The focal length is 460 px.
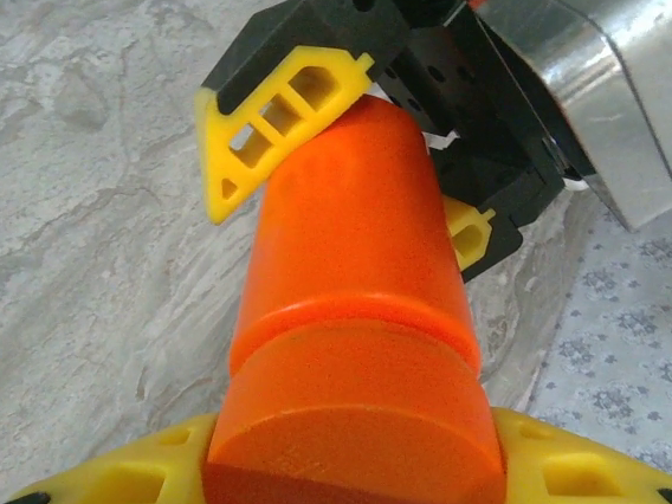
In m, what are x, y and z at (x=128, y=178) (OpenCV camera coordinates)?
(-0.133, -0.047, 0.299)

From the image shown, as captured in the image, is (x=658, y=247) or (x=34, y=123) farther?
(x=658, y=247)

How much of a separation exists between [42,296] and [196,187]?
4.64 inches

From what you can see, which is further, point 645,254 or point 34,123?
point 645,254

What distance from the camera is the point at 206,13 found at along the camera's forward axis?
12.74 inches

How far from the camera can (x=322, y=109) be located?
4.68 inches

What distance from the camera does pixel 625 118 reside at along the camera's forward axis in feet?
0.23

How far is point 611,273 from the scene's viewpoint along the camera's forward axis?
675 mm

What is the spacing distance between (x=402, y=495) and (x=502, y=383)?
0.58 m

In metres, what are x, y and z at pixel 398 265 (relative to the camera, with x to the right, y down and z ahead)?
(0.011, 0.003, 0.085)

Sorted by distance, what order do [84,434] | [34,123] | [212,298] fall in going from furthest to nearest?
1. [212,298]
2. [84,434]
3. [34,123]

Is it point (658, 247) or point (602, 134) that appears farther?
point (658, 247)

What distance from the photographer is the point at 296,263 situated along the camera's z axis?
88 mm

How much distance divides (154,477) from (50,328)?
0.823ft

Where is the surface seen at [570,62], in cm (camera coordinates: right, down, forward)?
(3.3, -2.7, 6.5)

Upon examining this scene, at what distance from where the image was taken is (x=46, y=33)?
0.27 m

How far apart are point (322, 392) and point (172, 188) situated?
28.1cm

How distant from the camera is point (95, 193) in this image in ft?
0.94

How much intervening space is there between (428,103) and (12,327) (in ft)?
0.85

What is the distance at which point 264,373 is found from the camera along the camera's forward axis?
2.89 inches

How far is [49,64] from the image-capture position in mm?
269

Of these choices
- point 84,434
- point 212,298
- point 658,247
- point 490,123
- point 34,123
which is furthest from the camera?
point 658,247

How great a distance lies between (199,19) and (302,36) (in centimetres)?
25.4
